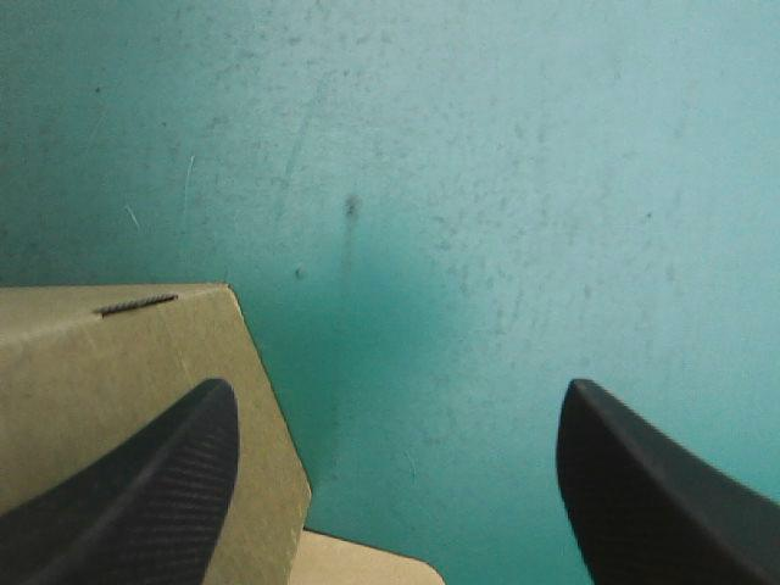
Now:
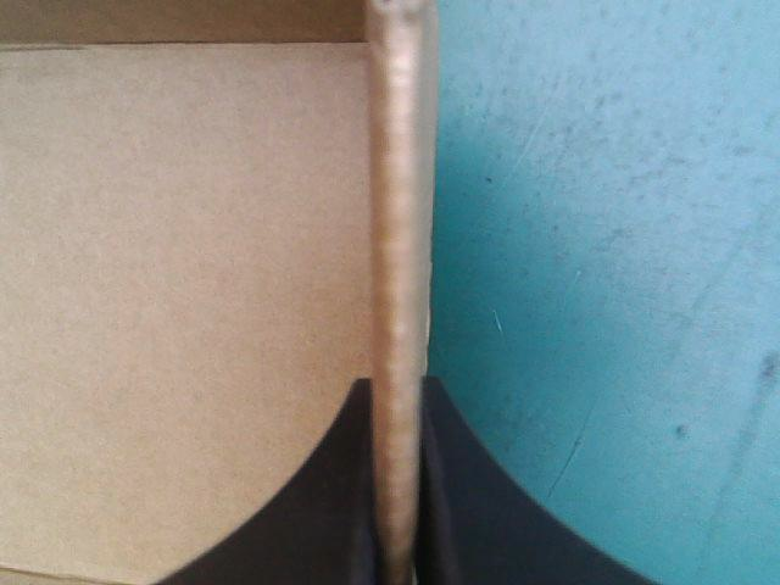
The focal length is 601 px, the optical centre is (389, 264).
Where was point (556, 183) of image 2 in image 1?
[157, 85]
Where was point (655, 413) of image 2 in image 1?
[276, 264]
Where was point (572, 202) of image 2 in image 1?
[174, 100]
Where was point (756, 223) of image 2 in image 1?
[315, 96]
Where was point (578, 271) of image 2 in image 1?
[192, 158]
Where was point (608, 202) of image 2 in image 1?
[203, 96]
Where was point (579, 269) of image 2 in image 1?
[192, 156]
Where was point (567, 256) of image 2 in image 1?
[180, 147]
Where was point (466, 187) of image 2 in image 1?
[78, 99]
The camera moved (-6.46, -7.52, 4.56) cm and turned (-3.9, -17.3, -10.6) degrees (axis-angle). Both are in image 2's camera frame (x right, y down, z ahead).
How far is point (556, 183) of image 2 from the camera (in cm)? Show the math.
Same point in image 1: (157, 85)
Lens distortion: small
With the camera's turn undone = (157, 85) rotated by (3.9, 17.3, 10.6) degrees = (383, 29)
Parallax in x = 383 - 556 = -173 px
Pixels from centre = 383 - 389 = -6 px
Depth = (focal length * move right - pixels from centre * move ahead) / parallax = (601 * (-6.46) - (-6) * 4.56) / (-173) = (-3882.46 - (-27.36)) / (-173) = -3855.1 / (-173) = 22.3 cm
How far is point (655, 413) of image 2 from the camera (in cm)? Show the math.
Same point in image 1: (276, 264)
Lens distortion: small
With the camera's turn undone = (276, 264) rotated by (3.9, 17.3, 10.6) degrees = (464, 219)
Parallax in y = 219 - 413 = -194 px
Pixels from centre = 219 - 264 = -45 px
Depth = (focal length * move down - pixels from centre * move ahead) / parallax = (601 * (-7.52) - (-45) * 4.56) / (-194) = (-4519.52 - (-205.2)) / (-194) = -4314.32 / (-194) = 22.2 cm
